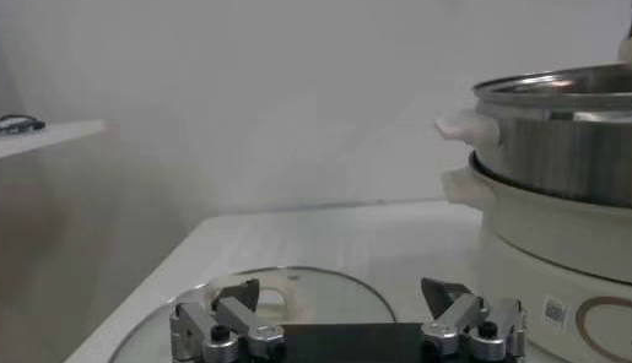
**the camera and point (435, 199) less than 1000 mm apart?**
Yes

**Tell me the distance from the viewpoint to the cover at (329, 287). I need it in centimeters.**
Around 47.3 cm.

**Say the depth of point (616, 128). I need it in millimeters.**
Looks like 245 mm.

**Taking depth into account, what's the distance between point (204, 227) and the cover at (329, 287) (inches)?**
approx 13.0 in

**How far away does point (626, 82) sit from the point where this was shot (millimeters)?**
Maybe 436 mm.

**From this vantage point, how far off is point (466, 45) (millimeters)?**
I'd say 657 mm.

